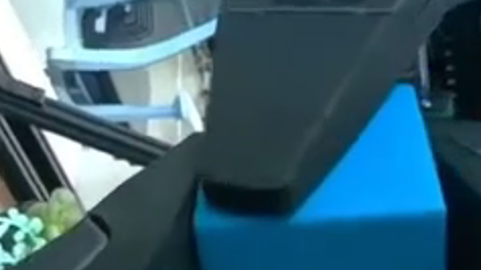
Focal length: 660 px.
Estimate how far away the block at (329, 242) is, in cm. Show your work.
True size ≈ 3.0 cm
Edges: (201, 266), (443, 222)
Size in the image = √((443 - 201)² + (266 - 222)²) = 246 px
Depth = focal length · true size / size in the image = 660 · 3.0 / 246 = 8.0 cm
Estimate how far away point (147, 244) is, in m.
0.068
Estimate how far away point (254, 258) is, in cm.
8.1
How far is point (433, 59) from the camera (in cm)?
15.7
